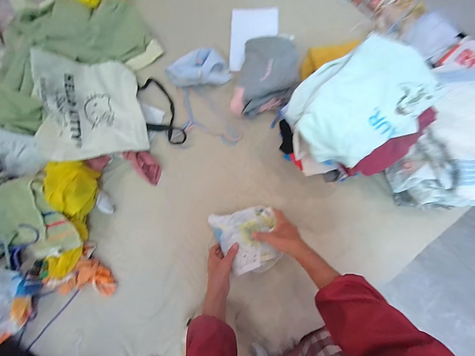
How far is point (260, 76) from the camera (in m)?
0.501
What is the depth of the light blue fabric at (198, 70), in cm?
61.5
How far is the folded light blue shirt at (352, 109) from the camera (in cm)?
33.3
